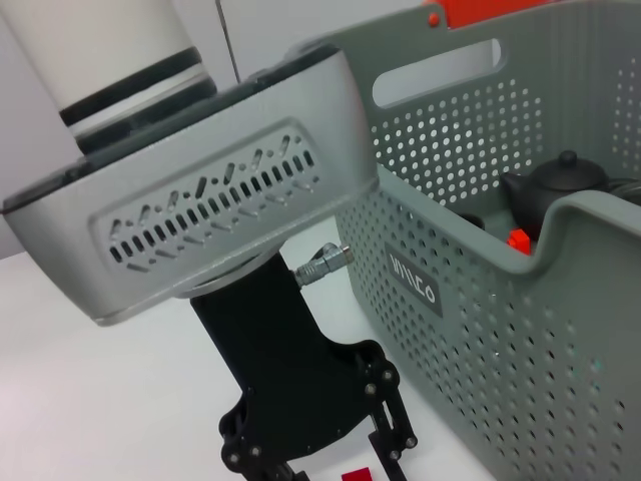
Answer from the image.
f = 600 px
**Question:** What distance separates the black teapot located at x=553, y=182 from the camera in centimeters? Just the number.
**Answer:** 46.9

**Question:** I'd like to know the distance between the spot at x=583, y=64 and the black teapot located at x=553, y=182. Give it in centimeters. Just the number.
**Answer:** 9.5

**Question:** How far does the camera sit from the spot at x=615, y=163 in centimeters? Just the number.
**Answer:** 49.3

